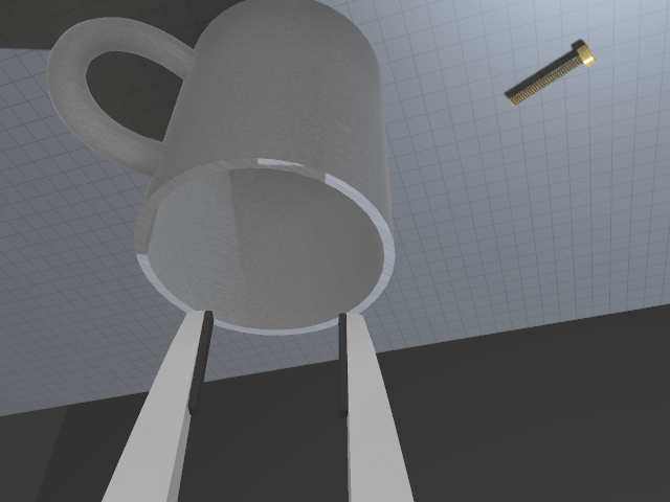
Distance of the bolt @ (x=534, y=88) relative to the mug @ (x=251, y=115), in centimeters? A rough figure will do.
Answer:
Somewhere around 12cm.
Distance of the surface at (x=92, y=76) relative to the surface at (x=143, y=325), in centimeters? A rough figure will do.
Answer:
Somewhere around 16cm.
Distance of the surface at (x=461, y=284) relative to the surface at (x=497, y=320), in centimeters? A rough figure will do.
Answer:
Somewhere around 4cm.
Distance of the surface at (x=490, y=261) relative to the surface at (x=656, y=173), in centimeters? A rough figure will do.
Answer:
Somewhere around 8cm.
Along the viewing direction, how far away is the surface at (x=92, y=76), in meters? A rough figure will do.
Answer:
Approximately 0.23m.
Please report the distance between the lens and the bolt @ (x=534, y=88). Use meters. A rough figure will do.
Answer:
I'd estimate 0.23m.
